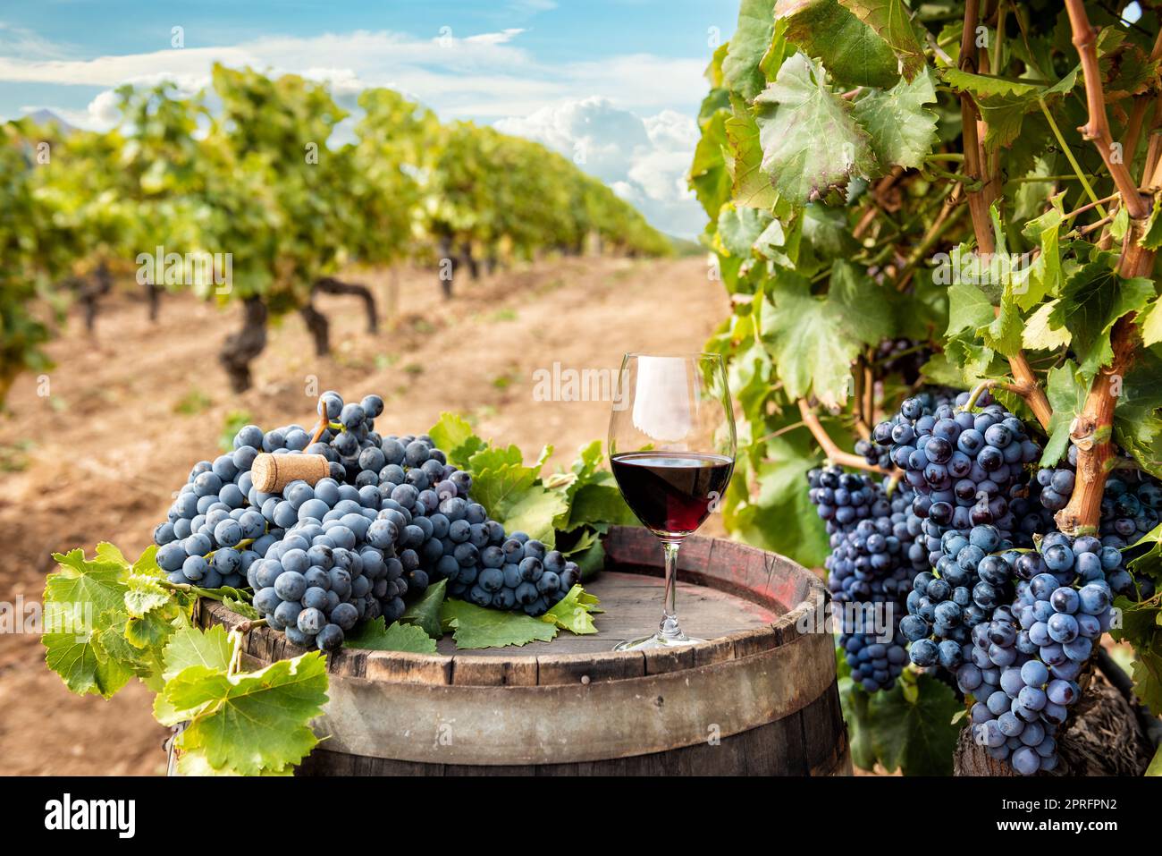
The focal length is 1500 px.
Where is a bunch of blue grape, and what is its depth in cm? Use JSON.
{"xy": [349, 530], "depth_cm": 92.2}
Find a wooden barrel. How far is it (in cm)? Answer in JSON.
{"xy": [601, 685], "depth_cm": 85.0}
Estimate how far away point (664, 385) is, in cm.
96.5
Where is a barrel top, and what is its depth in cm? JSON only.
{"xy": [630, 601], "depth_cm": 107.2}
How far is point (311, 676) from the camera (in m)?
0.846
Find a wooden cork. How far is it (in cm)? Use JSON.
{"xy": [287, 470], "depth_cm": 97.9}
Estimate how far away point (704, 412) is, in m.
0.963
